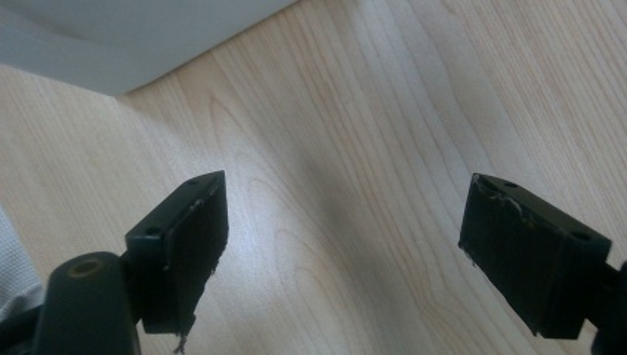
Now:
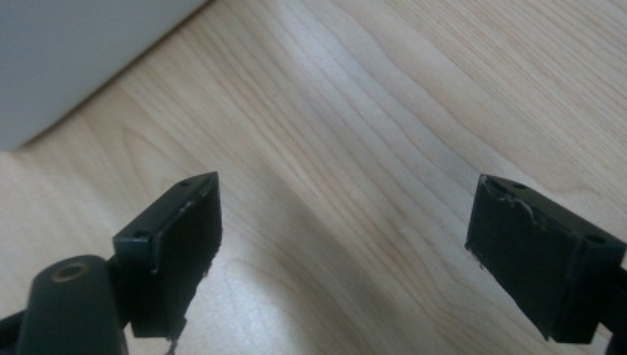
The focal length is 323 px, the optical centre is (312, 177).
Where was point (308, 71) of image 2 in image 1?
[381, 87]
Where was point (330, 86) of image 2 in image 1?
[396, 106]
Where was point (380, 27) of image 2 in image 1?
[456, 62]
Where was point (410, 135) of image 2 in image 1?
[449, 168]
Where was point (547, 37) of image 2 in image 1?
[598, 113]
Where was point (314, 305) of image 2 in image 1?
[336, 278]
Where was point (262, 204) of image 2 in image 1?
[315, 193]
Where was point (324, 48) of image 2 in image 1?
[401, 68]
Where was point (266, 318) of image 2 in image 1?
[299, 278]
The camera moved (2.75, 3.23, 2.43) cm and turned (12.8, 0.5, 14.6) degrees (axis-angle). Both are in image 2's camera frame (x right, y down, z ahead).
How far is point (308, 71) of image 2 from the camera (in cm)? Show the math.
In image 1: (381, 87)
Lens distortion: small
Corrected for the turn = (381, 87) rotated by (-12.8, -0.5, -14.6) degrees = (360, 147)
Shift in y = 147 − 71 = 76 px
Pixels from centre = 147 − 177 = -30 px
Depth = (focal length × move down − pixels from centre × move ahead) ÷ shift = (323 × 3.23 − (-30) × 2.43) ÷ 76 = (1043.29 − (-72.9)) ÷ 76 = 1116.19 ÷ 76 = 14.7 cm
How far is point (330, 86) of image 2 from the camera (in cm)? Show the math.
In image 1: (396, 106)
Lens distortion: small
Corrected for the turn = (396, 106) rotated by (-12.8, -0.5, -14.6) degrees = (380, 161)
Shift in y = 161 − 86 = 75 px
Pixels from centre = 161 − 177 = -16 px
Depth = (focal length × move down − pixels from centre × move ahead) ÷ shift = (323 × 3.23 − (-16) × 2.43) ÷ 75 = (1043.29 − (-38.88)) ÷ 75 = 1082.17 ÷ 75 = 14.4 cm
